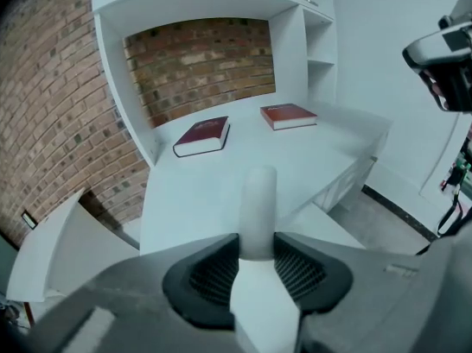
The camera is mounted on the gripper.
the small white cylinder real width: 3 cm.
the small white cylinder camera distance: 12 cm.
